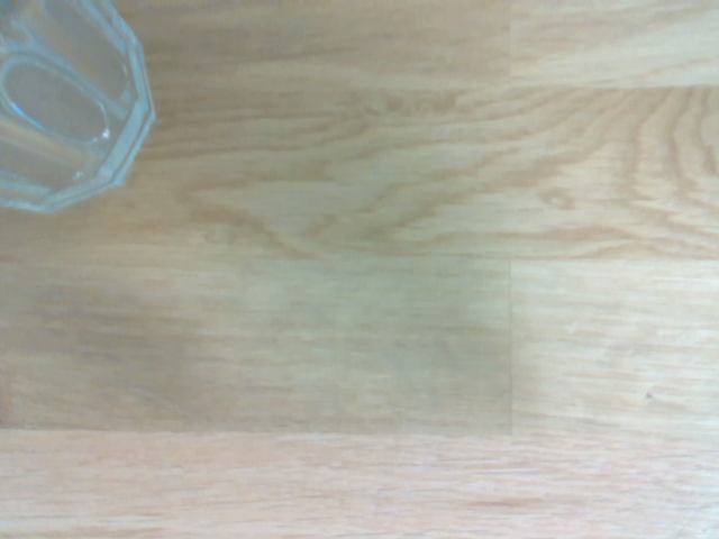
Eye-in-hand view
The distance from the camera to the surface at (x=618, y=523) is 19.9 centimetres.
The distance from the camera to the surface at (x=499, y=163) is 20.4 centimetres.
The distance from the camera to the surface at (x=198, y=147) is 20.7 centimetres.
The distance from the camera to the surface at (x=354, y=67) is 20.6 centimetres.
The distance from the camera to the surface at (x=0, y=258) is 20.5 centimetres.
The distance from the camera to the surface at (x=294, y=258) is 20.1 centimetres.
